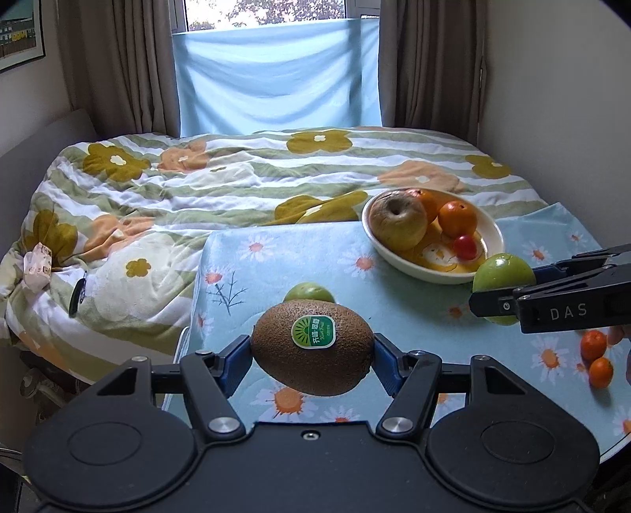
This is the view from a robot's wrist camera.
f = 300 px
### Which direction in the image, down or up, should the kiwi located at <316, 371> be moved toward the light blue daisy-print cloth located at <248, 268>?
Up

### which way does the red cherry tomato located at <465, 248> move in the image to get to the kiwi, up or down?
Down

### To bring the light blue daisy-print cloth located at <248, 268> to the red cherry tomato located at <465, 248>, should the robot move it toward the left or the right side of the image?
Right

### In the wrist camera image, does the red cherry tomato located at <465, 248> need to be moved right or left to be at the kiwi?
Left

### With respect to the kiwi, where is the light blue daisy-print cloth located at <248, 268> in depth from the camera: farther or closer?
Farther

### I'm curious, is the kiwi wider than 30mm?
Yes

